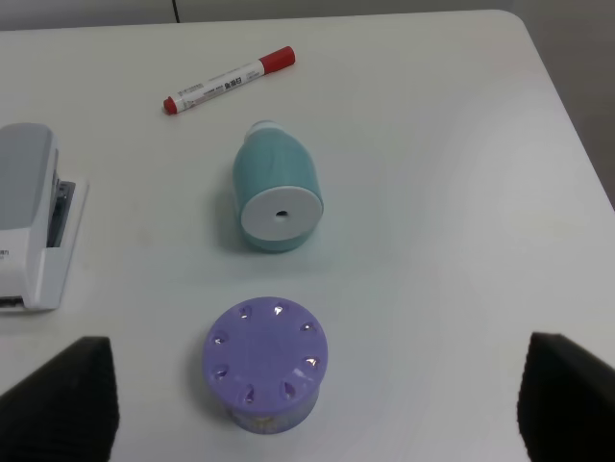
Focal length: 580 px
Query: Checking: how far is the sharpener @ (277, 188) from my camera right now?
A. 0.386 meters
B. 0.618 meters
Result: A.
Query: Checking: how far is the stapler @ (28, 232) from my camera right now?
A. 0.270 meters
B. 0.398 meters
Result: B.
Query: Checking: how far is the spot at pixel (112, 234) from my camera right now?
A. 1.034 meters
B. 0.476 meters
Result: B.
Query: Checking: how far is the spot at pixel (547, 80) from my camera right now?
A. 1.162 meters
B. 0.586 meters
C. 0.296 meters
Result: B.
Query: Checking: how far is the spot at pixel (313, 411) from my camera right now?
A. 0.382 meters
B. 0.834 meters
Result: A.
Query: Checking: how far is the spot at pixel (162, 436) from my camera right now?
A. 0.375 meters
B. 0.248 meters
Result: A.
